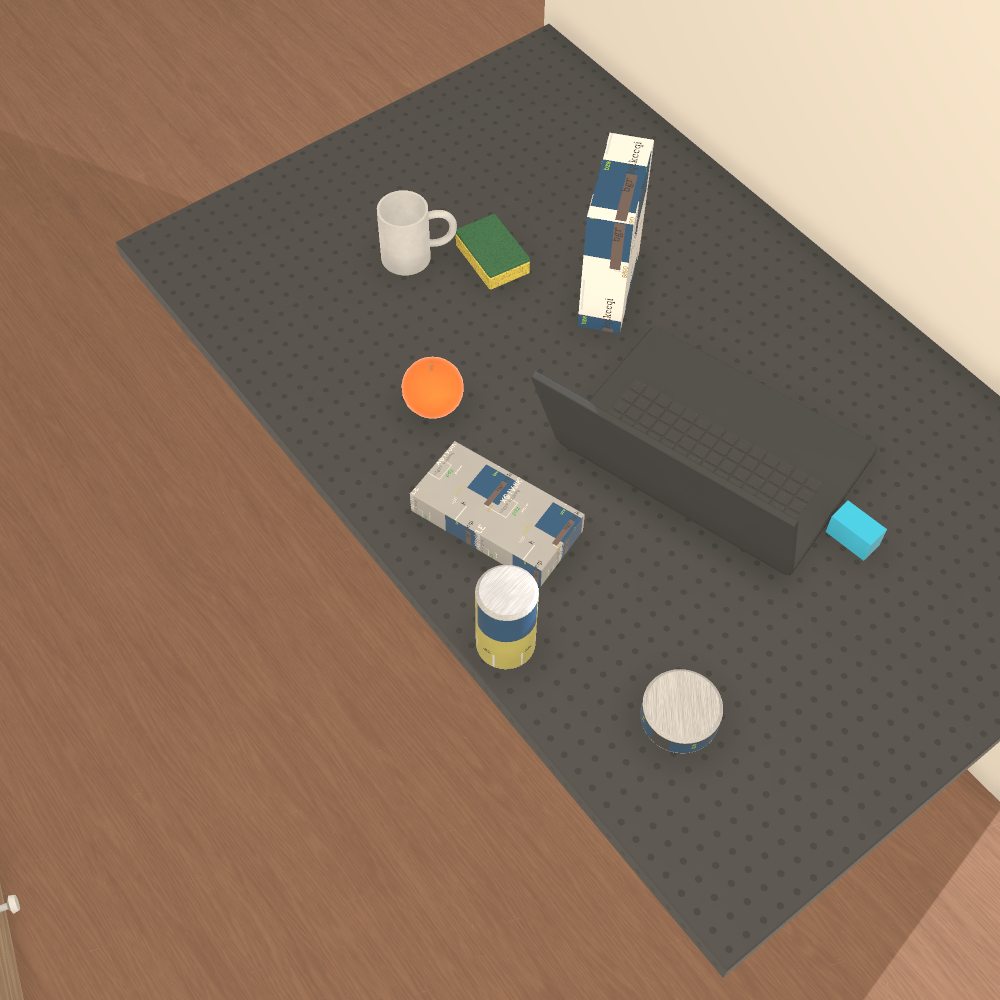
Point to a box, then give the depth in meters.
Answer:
(497, 512), 1.558 meters

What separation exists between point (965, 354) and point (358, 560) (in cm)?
115.0

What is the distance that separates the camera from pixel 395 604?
239.4 centimetres

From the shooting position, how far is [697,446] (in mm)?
1640

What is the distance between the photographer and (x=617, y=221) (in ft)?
5.205

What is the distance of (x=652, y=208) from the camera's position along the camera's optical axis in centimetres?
187.3

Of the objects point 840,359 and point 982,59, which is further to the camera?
point 840,359

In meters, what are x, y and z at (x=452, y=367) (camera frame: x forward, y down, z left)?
(1.643, -0.160, 0.057)

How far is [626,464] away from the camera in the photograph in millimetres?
1551

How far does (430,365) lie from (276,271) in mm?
316

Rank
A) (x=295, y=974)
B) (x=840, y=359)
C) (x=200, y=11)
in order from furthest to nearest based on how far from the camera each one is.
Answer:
(x=200, y=11) → (x=295, y=974) → (x=840, y=359)

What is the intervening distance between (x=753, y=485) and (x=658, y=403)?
160mm

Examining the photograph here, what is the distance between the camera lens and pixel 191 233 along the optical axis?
1841 millimetres

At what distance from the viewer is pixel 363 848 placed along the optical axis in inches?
84.88

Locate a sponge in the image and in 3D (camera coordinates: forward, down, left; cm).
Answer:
(492, 251), at (178.8, -32.7, 1.0)

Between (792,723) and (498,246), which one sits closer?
(792,723)

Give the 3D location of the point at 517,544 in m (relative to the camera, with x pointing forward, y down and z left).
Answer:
(1.535, 0.050, -0.020)

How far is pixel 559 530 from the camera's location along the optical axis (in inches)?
60.84

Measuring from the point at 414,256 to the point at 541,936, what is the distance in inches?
41.26
